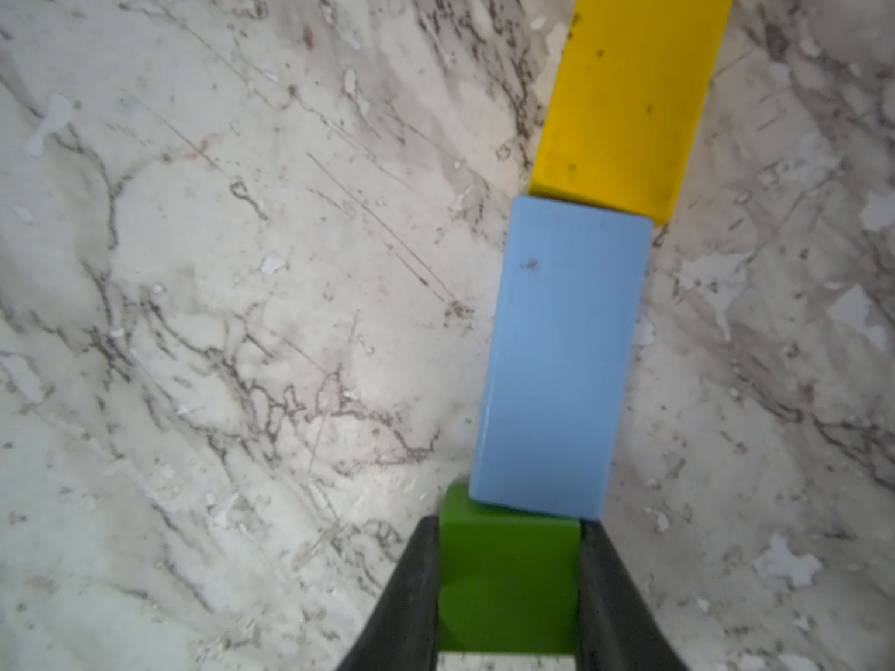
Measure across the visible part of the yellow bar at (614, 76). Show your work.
Real size ≈ 2.9 cm
Edges: (560, 62), (704, 100)
Size in the image = √((704 − 560)² + (100 − 62)²) = 149 px
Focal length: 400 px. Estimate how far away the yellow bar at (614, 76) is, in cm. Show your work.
Distance = focal length × real size ÷ size in the image = 400 × 2.9 ÷ 149 = 7.8 cm
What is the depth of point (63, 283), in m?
0.097
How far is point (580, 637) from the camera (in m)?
0.086
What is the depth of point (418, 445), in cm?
9.9
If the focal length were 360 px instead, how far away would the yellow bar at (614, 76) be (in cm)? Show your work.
Distance = focal length × real size ÷ size in the image = 360 × 2.9 ÷ 149 = 7.0 cm
